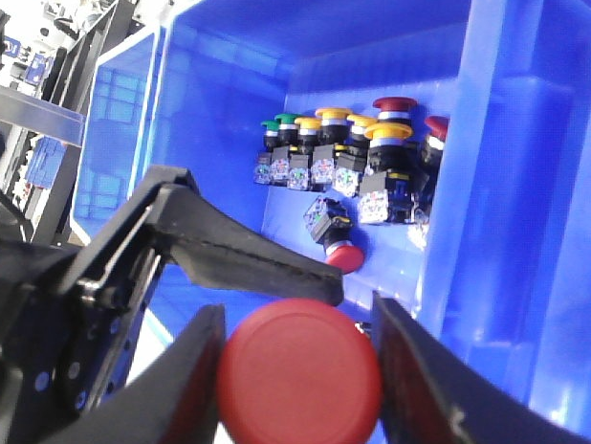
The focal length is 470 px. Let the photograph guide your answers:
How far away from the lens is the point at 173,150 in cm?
53.5

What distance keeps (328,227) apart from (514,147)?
0.280 metres

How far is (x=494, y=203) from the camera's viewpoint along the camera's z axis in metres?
0.169

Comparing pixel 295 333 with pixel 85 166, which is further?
pixel 85 166

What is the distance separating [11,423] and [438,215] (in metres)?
0.154

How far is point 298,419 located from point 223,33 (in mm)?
501

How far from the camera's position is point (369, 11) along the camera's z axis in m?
0.377

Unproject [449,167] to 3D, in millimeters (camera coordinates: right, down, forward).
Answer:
(57, -20, 172)

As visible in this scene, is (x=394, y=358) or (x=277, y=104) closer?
(x=394, y=358)

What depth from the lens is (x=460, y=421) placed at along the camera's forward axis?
67 mm

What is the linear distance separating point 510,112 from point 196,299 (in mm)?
369

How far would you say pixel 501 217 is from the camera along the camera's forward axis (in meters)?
0.171

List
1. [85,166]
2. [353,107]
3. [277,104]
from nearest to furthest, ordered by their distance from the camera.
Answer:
[353,107]
[277,104]
[85,166]

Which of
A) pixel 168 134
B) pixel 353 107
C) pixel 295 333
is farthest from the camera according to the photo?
pixel 168 134

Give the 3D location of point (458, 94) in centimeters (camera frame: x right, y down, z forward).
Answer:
(5.9, -4.6, 17.0)

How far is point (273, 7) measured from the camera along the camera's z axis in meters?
0.409

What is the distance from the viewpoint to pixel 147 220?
0.183 meters

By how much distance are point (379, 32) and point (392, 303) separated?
36.2 cm

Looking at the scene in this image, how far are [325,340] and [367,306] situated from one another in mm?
321

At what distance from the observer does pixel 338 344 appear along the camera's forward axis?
0.100 m

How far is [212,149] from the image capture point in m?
0.558

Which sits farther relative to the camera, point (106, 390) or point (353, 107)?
point (353, 107)

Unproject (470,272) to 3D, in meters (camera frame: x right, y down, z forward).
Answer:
(0.064, 0.018, 0.173)
